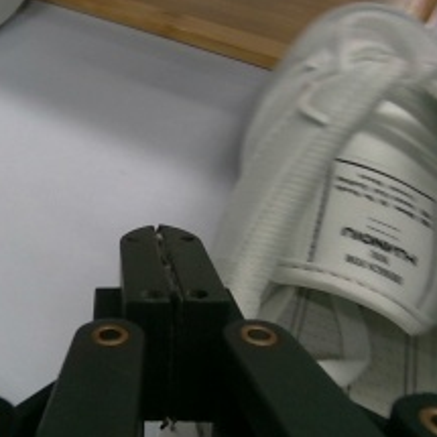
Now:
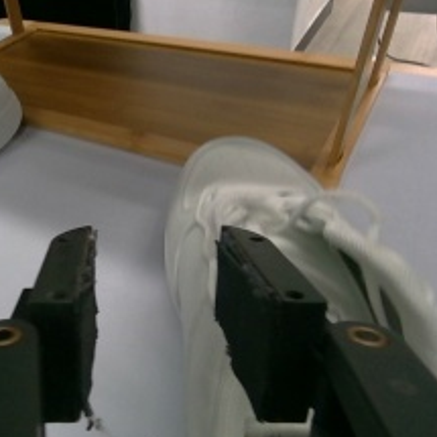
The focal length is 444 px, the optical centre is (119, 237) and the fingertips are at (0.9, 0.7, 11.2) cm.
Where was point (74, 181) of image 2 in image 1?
[96, 66]
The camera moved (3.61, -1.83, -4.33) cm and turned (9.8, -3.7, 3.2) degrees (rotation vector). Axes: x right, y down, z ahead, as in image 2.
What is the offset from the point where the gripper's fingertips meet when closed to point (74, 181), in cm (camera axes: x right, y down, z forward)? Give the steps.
Same point in image 1: (96, 66)
Lens distortion: small
With the camera's turn undone = (96, 66) rotated by (-9.8, 3.7, -3.2) degrees = (118, 149)
Parallax in x = 118 - 74 = 44 px
Pixels from centre = 118 - 119 = -1 px
Depth = (focal length * move right - pixels from centre * move ahead) / parallax = (444 * 3.61 - (-1) * (-4.33)) / 44 = (1602.84 - 4.33) / 44 = 1598.51 / 44 = 36.3 cm
Right of the camera = (x - centre x) * depth / focal length = (74 - 119) * 36.3 / 444 = -3.7 cm
Down from the camera = (y - centre y) * depth / focal length = (181 - 237) * 36.3 / 444 = -4.6 cm
From the fingertips = (right, down, depth) - fingertips = (-3.7, -4.6, 36.3) - (0.9, 0.7, 11.2) = (-4.6, -5.3, 25.1) cm
Between the fingers? no
